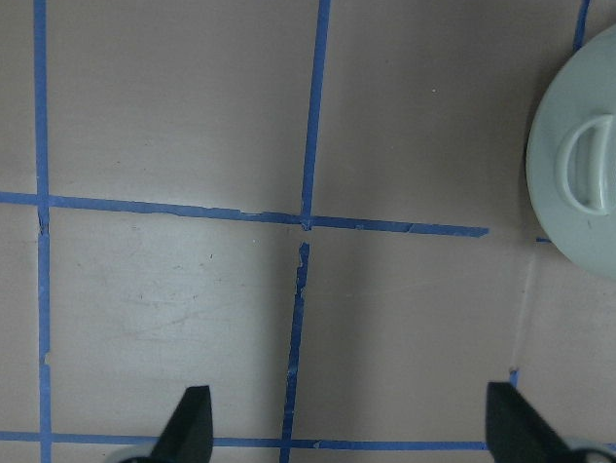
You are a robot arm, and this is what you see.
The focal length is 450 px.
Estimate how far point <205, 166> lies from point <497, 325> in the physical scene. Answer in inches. 13.3 inches
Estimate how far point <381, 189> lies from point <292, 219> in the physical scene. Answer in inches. 3.6 inches
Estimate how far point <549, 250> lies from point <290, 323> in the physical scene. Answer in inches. 10.8 inches
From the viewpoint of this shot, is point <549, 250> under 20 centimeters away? no
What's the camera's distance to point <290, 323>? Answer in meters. 0.451 meters
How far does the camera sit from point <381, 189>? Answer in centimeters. 43.4 centimeters
